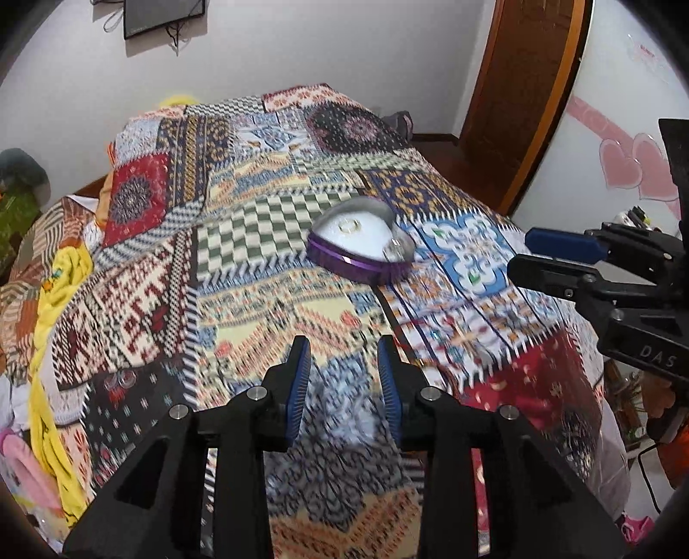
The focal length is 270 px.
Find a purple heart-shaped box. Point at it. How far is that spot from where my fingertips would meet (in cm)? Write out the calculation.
Where the fingertips would meet: pixel (344, 345), depth ≈ 13.1 cm
Purple heart-shaped box: pixel (360, 268), depth ≈ 23.0 cm
Ahead = object depth - fingertip depth = 23.0 - 13.1 = 9.9 cm
Right of the fingertips ≈ 1.3 cm
Down from the fingertips ≈ -4.2 cm
Distance = √(ahead² + right² + down²) = √(9.9² + 1.3² + (-4.2)²) = 10.8 cm
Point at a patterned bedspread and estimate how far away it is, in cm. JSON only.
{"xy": [199, 293], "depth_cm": 22.3}
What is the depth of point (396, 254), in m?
0.235
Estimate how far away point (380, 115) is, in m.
1.585
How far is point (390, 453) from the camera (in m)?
0.145
